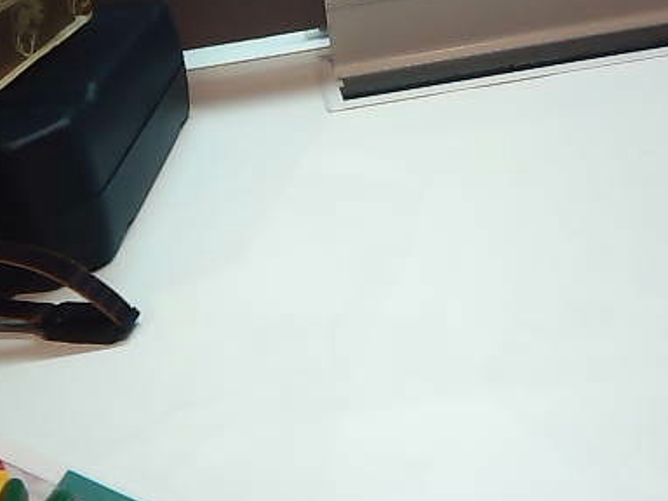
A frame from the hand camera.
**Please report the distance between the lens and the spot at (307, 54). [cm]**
72.2 centimetres

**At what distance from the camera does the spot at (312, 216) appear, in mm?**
465 millimetres

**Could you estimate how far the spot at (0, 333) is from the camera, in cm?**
39.9 centimetres

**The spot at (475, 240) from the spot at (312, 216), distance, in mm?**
98 millimetres

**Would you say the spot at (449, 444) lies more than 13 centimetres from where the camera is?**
yes

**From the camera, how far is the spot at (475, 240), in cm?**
42.2 centimetres

